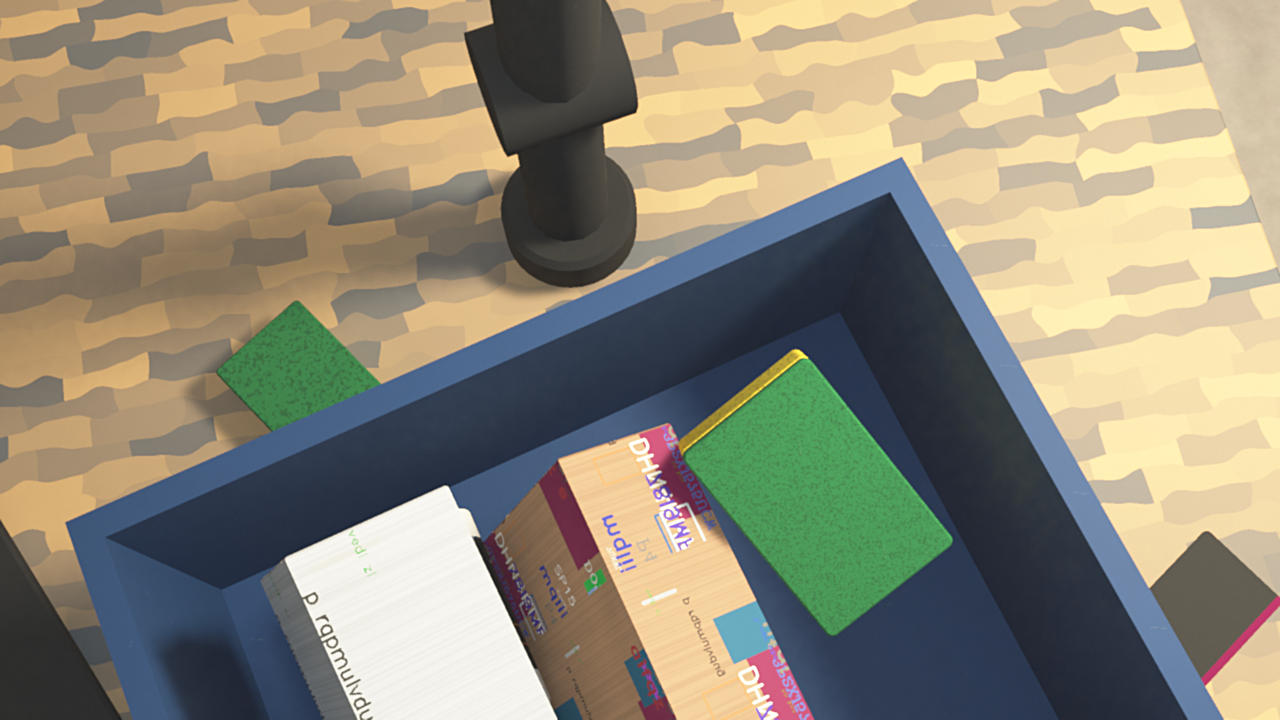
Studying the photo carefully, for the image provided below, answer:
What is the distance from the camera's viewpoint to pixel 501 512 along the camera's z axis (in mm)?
747

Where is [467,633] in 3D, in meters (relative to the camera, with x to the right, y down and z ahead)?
(-0.070, 0.110, 0.552)

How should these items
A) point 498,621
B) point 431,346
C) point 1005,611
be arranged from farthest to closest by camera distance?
point 431,346 → point 1005,611 → point 498,621

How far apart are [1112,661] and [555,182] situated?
0.344 meters

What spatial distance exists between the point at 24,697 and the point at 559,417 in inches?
12.35

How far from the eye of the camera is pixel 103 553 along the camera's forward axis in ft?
1.881

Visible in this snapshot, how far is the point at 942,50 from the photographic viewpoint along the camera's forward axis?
833 millimetres

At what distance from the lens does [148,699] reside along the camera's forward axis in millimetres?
556

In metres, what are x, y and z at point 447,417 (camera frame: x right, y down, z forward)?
(-0.089, 0.027, 0.635)

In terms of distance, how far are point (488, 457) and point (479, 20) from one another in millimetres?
283

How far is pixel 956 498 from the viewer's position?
720 mm

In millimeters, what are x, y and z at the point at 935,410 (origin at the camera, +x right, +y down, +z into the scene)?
(149, 26, 692)

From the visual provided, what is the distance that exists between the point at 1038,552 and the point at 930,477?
0.118 m

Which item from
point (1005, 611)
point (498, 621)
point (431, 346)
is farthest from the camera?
point (431, 346)

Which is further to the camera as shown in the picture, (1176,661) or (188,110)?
(188,110)

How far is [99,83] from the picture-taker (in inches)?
32.58

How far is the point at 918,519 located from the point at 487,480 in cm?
25.8

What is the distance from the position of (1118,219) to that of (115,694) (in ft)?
2.030

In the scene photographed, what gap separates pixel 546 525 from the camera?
0.610 meters

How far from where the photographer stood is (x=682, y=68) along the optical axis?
0.830 meters

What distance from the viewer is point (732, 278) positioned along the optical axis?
2.081ft

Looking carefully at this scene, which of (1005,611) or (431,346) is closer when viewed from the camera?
(1005,611)

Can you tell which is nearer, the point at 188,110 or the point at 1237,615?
the point at 1237,615
